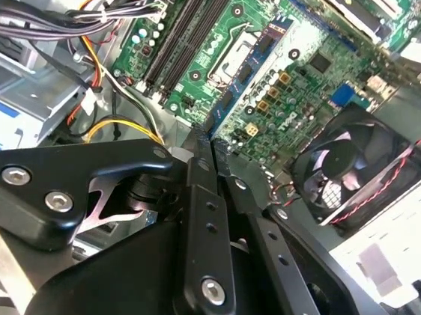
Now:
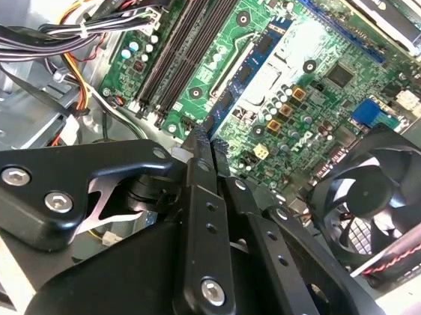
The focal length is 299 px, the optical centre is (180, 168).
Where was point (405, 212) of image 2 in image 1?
[367, 170]
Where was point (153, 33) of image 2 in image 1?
[160, 21]
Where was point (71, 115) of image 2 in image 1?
[90, 88]
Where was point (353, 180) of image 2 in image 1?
[328, 150]
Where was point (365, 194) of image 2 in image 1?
[337, 159]
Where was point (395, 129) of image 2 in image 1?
[367, 109]
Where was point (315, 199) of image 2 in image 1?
[296, 169]
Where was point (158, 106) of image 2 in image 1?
[162, 86]
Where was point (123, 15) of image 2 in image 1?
[136, 4]
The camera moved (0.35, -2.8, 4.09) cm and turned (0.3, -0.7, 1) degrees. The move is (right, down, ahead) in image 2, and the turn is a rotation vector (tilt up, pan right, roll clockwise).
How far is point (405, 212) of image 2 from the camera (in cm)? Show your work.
In image 1: (367, 170)
Lens distortion: small
With the camera's turn undone = (367, 170) rotated by (-0.3, 0.7, -1) degrees = (372, 168)
Shift in y = 168 − 212 = -44 px
Pixels from centre = 168 − 168 = 0 px
Depth = (focal length × move down − pixels from centre × move ahead) / shift = (299 × (-2.8) − 0 × 4.09) / (-44) = (-837.2 − 0) / (-44) = -837.2 / (-44) = 19.0 cm
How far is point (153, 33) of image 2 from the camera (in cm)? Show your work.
In image 1: (160, 21)
Lens distortion: small
With the camera's turn undone = (160, 21) rotated by (-0.3, 0.7, -1) degrees = (161, 23)
Shift in y = 23 − 33 = -10 px
Pixels from centre = 23 − 168 = -145 px
Depth = (focal length × move down − pixels from centre × move ahead) / shift = (299 × (-2.8) − (-145) × 4.09) / (-10) = (-837.2 − (-593.05)) / (-10) = -244.15 / (-10) = 24.4 cm
